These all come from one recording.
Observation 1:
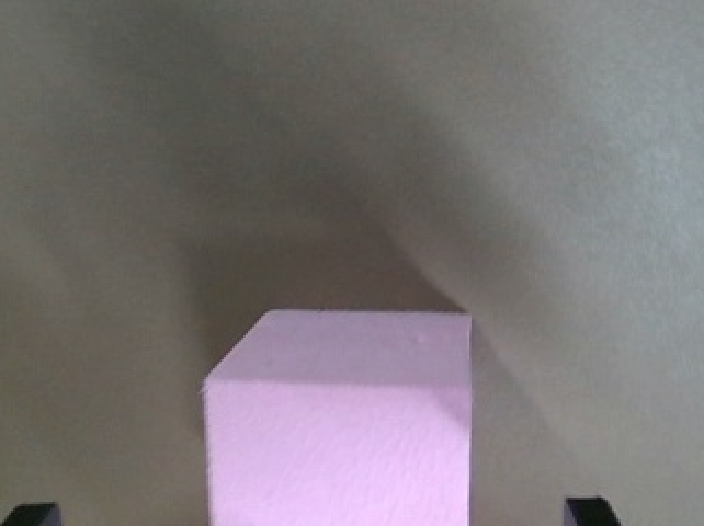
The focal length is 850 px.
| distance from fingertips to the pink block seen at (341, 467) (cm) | 2.3 |
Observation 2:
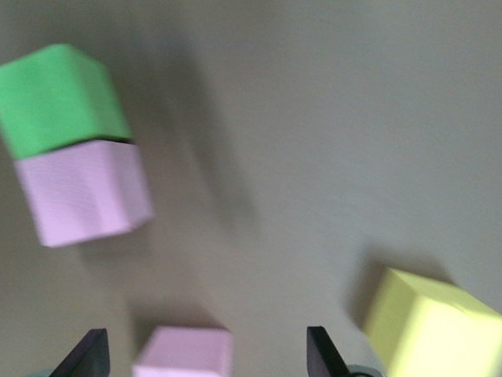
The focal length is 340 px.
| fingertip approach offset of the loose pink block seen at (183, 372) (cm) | 6.6 |
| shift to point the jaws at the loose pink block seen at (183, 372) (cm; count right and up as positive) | -2.2, -6.3 |
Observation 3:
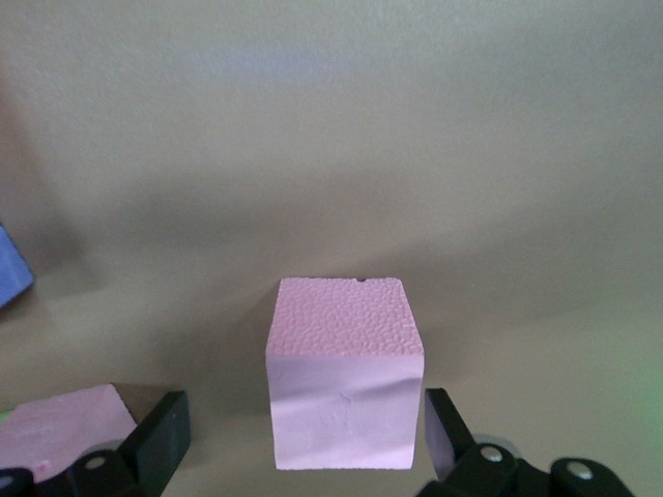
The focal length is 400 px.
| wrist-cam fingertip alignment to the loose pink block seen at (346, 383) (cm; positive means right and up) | 1.5, 1.2 |
